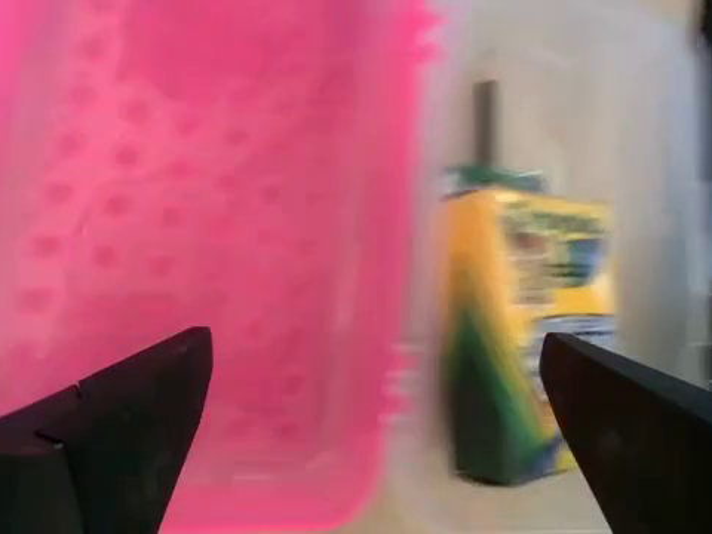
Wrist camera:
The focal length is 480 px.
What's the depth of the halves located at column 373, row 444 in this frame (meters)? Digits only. 0.182
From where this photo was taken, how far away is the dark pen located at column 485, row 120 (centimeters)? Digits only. 22.3
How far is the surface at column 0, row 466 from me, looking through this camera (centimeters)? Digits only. 4.8
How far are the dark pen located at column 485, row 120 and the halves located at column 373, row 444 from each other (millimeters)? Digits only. 150
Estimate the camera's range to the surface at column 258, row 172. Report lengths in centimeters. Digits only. 17.8
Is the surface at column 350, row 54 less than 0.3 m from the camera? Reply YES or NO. YES
